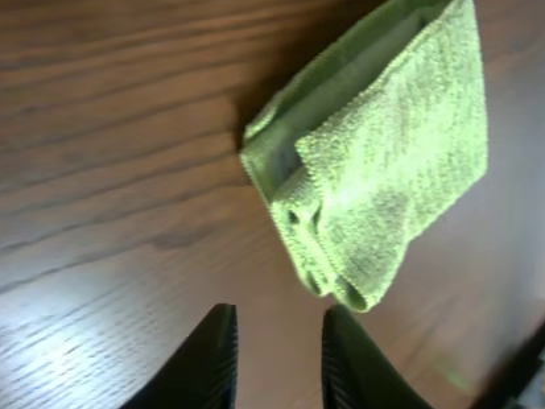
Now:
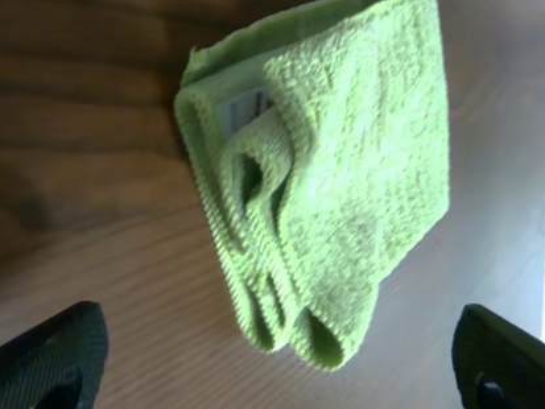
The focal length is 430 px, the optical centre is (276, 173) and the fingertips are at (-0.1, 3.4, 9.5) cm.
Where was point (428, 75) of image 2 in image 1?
[455, 87]
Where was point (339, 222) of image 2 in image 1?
[371, 210]
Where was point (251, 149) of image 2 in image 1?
[289, 205]
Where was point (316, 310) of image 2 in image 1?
[348, 278]
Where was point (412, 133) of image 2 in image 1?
[440, 131]
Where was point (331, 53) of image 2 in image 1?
[347, 129]
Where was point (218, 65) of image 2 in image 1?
[267, 124]
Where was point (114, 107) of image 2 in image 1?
[201, 166]
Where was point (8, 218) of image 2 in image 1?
[150, 247]
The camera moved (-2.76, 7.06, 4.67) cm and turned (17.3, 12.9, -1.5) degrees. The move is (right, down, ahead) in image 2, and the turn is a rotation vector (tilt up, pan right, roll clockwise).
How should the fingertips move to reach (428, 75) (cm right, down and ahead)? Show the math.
Match in image 1: (455, 87)
Lens distortion: small
Without the rotation = (455, 87) rotated by (-17.3, -12.9, 1.5) degrees = (348, 223)
Parallax in y = 223 - 75 = 148 px
Pixels from centre = 223 - 173 = 50 px
Depth = (focal length × move down - pixels from centre × move ahead) / parallax = (430 × 7.06 - 50 × 4.67) / 148 = (3035.8 - 233.5) / 148 = 2802.3 / 148 = 18.9 cm
Right of the camera = (x - centre x) × depth / focal length = (428 - 276) × 18.9 / 430 = 6.7 cm
Down from the camera = (y - centre y) × depth / focal length = (75 - 173) × 18.9 / 430 = -4.3 cm
Offset = (right, down, depth) - fingertips = (6.7, -4.3, 18.9) - (-0.1, 3.4, 9.5) = (6.8, -7.7, 9.4) cm
Would the fingertips close on that exact spot? no
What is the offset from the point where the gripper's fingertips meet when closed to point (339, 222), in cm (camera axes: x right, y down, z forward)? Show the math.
Match in image 1: (371, 210)
Lens distortion: small
Without the rotation = (371, 210) rotated by (-17.3, -12.9, 1.5) degrees = (273, 348)
Parallax in y = 348 - 222 = 126 px
Pixels from centre = 348 - 173 = 175 px
Depth = (focal length × move down - pixels from centre × move ahead) / parallax = (430 × 7.06 - 175 × 4.67) / 126 = (3035.8 - 817.25) / 126 = 2218.55 / 126 = 17.6 cm
Right of the camera = (x - centre x) × depth / focal length = (339 - 276) × 17.6 / 430 = 2.6 cm
Down from the camera = (y - centre y) × depth / focal length = (222 - 173) × 17.6 / 430 = 2.0 cm
Offset = (right, down, depth) - fingertips = (2.6, 2.0, 17.6) - (-0.1, 3.4, 9.5) = (2.7, -1.4, 8.1) cm
Would the fingertips close on that exact spot? no
